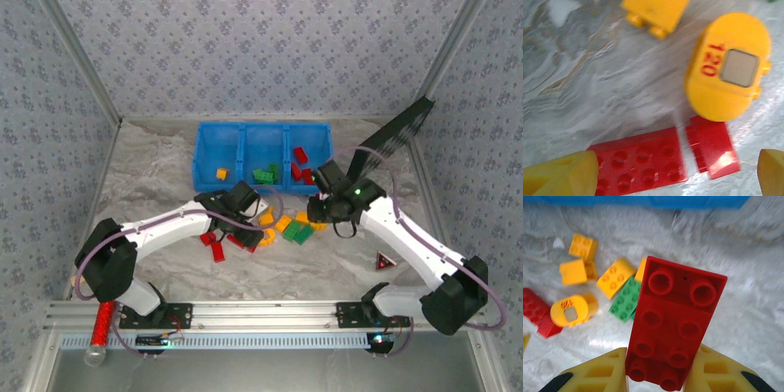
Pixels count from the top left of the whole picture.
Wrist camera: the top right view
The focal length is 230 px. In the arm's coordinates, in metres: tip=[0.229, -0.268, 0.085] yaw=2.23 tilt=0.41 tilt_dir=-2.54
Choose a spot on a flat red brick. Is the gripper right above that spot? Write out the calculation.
Flat red brick: pixel (638, 161)
Going straight down, the gripper lands at: (674, 123)
Offset right in the image ≈ -0.023 m
Offset up in the image ≈ -0.021 m
Image right, in the arm's axes = (cos(yaw), sin(yaw)) = (cos(2.23), sin(2.23)) = (-0.612, 0.790)
Image up, in the arm's axes = (-sin(yaw), cos(yaw)) = (-0.790, -0.612)
Move = offset right × image right + offset up × image up = -0.023 × (-0.612, 0.790) + (-0.021) × (-0.790, -0.612) = (0.031, -0.005) m
Target = tip + move = (0.229, -0.268) + (0.031, -0.005) = (0.260, -0.273) m
Length of the move = √(0.031² + (-0.005)²) = 0.031 m
Lined up (within 0.02 m)? 0.031 ≥ 0.02, so no
